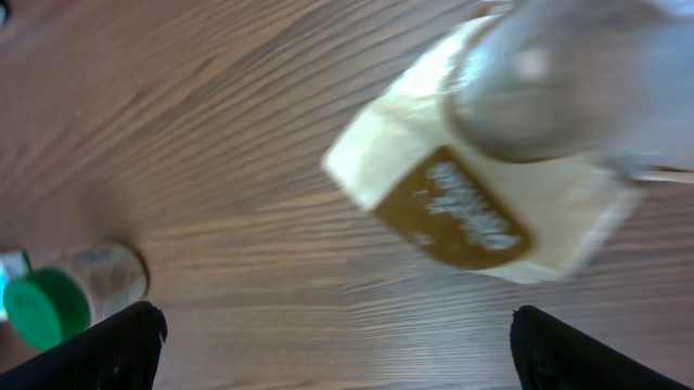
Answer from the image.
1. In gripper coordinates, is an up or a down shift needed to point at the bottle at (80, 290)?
In gripper coordinates, pointing straight at the bottle at (80, 290) requires the gripper to move down.
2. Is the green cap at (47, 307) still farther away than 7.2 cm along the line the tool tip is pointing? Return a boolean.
true
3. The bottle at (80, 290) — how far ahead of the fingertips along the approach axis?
0.155 m.
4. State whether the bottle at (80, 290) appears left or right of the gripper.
I'm going with left.
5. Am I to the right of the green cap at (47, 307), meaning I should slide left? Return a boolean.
true
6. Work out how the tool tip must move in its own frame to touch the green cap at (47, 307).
Move 0.231 m to the left, 0.122 m down and 0.136 m forward.
